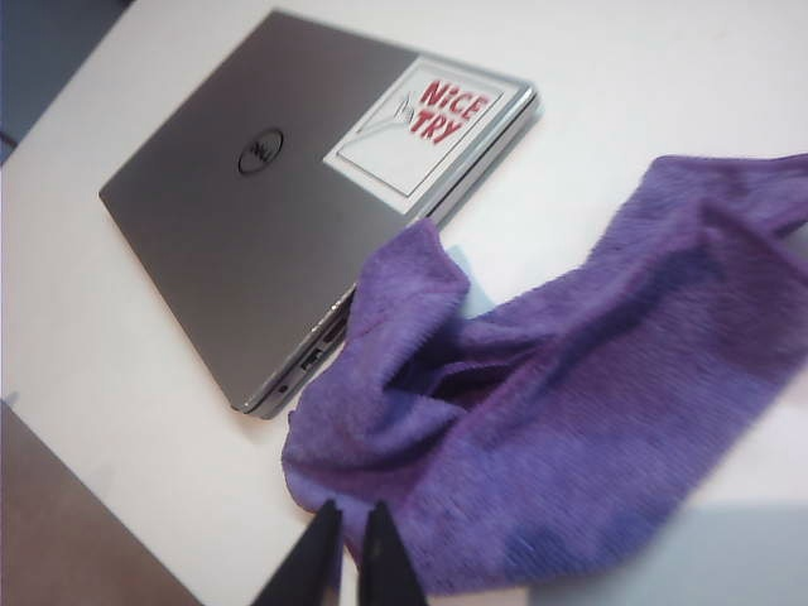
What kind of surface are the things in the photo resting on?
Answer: They are resting on a smooth white tabletop.
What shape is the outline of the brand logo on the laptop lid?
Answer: A circle
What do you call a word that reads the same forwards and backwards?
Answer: A palindrome
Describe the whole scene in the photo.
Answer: A closed grey Dell laptop with a white sticker reading "NICE TRY" lies on a white tabletop. A rumpled purple cloth lies beside it, partly touching its edge. The dark tips of a gripper show at the bottom of the view.
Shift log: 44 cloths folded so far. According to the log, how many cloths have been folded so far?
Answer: The log says 44 cloths have been folded so far.
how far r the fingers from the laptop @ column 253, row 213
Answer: approx. 300 mm
